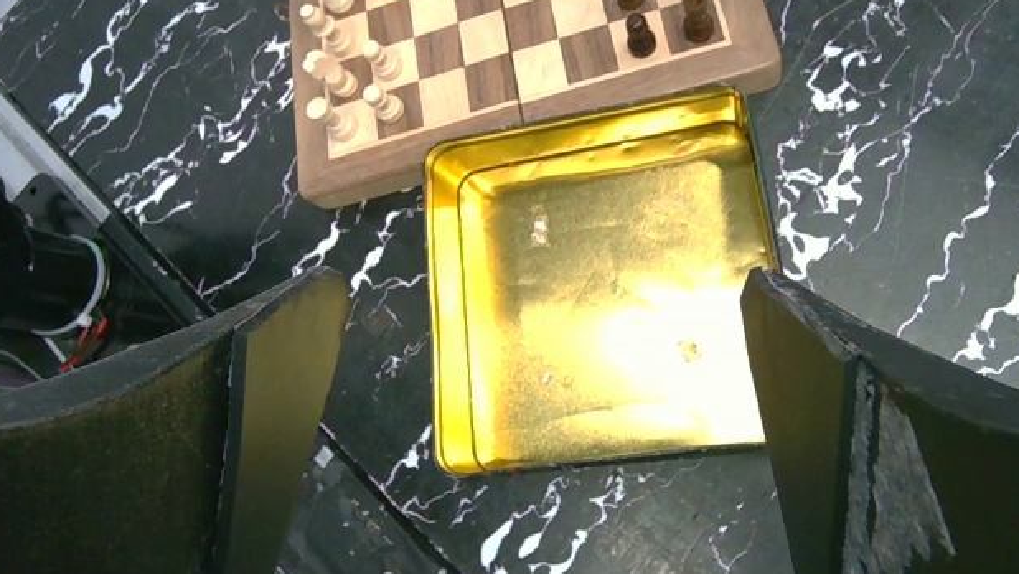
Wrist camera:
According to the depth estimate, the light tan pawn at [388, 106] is 410 millimeters from the camera.
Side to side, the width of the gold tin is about 176 millimeters.
